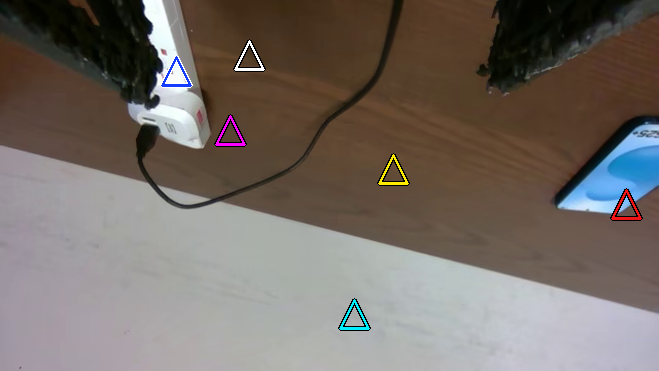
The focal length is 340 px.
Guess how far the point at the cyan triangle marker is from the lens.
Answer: roughly 571 mm
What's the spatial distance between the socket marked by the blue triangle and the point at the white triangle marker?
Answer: roughly 71 mm
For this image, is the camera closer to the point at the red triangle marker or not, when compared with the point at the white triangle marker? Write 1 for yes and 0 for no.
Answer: 0
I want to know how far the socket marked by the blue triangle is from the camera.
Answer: roughly 310 mm
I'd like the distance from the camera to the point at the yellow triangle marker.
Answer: roughly 422 mm
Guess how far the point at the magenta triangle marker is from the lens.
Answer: roughly 407 mm
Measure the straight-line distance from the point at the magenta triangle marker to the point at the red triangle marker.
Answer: roughly 475 mm
